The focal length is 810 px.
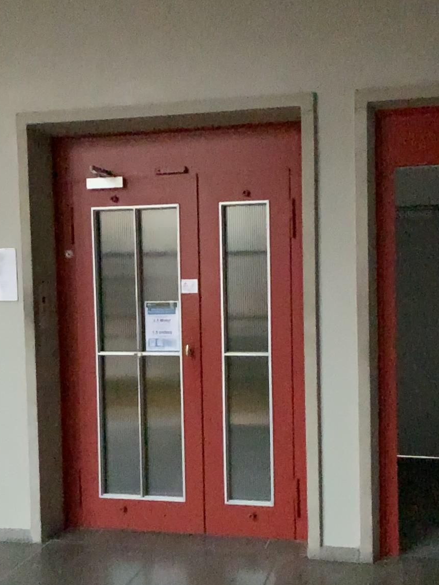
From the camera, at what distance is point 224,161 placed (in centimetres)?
463

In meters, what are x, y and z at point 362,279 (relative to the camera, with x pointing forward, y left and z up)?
(4.20, -0.74, 0.07)

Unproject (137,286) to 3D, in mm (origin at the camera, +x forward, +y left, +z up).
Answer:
(4785, 485, 34)

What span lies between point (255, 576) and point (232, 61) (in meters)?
2.67

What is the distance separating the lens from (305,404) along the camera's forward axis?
14.9 feet

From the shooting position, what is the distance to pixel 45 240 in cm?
486

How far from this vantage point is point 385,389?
4.29 meters

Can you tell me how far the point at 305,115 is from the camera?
4292 millimetres

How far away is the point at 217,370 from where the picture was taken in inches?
184

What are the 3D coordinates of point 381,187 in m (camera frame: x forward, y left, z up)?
(4.21, -0.84, 0.54)

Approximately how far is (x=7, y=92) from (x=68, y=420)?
1.96 metres

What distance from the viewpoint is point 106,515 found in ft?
15.9

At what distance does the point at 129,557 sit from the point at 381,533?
1.36 meters

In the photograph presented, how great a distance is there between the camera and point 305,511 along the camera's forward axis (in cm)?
451

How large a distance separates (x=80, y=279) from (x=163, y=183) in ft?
2.52

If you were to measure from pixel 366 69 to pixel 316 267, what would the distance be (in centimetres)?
105

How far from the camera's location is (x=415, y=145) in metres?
4.20
